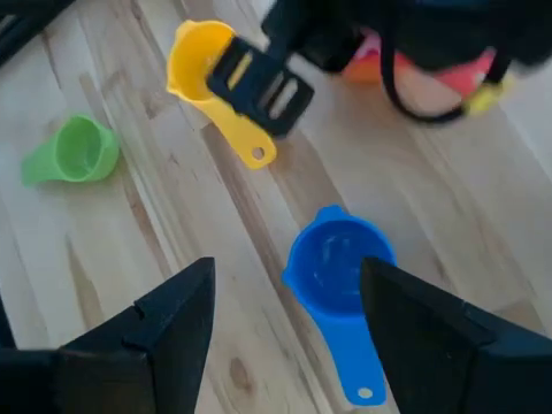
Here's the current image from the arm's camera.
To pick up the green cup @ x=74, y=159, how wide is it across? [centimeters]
6.1 cm
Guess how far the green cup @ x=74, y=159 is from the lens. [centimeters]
39.2 cm
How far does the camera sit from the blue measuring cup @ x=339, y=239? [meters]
0.304 m
